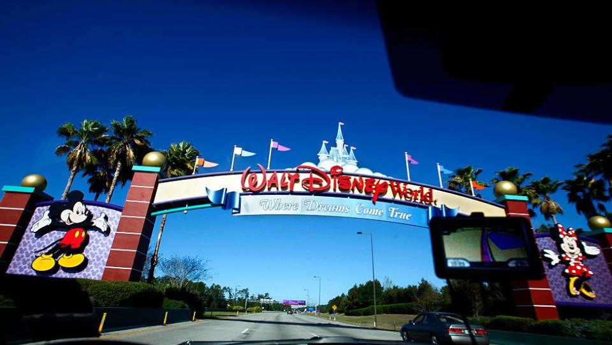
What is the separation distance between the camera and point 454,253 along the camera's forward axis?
158 centimetres

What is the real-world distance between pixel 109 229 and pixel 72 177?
553 inches

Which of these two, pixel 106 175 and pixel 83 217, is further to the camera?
pixel 106 175

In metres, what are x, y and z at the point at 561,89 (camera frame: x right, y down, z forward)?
(2.41, -0.78, 2.92)

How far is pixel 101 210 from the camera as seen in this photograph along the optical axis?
17.9m

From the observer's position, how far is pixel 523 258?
5.39ft

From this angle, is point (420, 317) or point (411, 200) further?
point (411, 200)

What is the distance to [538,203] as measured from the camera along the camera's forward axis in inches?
1141

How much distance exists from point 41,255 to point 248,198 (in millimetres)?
11395

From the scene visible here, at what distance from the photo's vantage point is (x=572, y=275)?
1789 centimetres

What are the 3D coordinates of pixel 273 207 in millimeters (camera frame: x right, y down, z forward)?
(-2028, 2189, 19484)

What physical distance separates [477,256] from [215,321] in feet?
91.2

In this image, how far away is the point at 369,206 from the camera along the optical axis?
2003cm

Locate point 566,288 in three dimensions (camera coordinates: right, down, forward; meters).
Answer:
(14.89, 6.62, 17.69)

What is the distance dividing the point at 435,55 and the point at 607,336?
1418 cm

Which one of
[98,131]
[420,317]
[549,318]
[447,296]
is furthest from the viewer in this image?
[447,296]

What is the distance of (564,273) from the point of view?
1800 cm

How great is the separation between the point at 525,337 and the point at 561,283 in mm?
5915

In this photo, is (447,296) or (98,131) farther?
(447,296)

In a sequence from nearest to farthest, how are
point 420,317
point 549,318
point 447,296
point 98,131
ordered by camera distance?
1. point 420,317
2. point 549,318
3. point 98,131
4. point 447,296

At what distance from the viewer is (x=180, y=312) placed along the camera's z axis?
21.2m

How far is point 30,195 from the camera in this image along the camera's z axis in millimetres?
17734

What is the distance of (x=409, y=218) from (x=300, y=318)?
39.0 m
